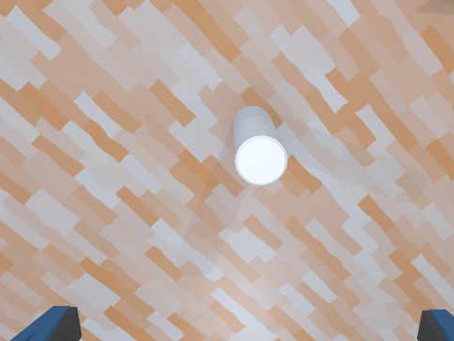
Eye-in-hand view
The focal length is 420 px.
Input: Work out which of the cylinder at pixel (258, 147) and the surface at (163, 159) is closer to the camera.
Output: The cylinder at pixel (258, 147)
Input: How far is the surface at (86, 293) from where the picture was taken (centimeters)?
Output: 34.6 centimeters
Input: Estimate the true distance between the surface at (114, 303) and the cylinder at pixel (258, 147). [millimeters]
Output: 211 millimeters
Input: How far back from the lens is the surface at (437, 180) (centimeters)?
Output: 31.2 centimeters
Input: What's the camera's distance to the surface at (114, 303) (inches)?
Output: 13.7 inches
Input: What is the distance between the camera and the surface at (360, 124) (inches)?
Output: 11.7 inches
